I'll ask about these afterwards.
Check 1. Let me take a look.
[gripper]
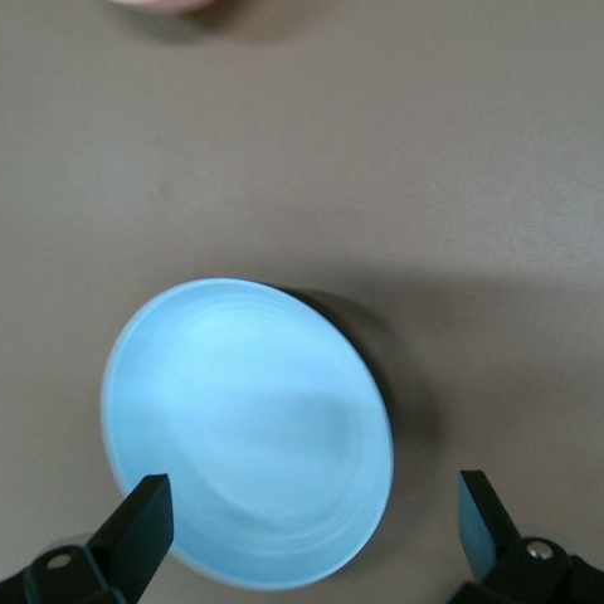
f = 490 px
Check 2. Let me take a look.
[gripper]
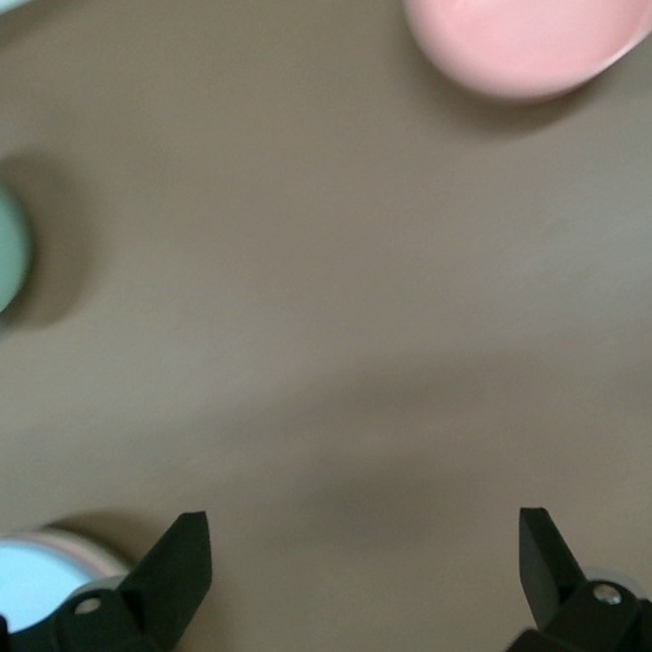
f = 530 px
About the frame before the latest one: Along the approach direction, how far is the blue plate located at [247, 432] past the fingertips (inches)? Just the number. 6.1
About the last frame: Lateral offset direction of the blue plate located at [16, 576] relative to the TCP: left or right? left
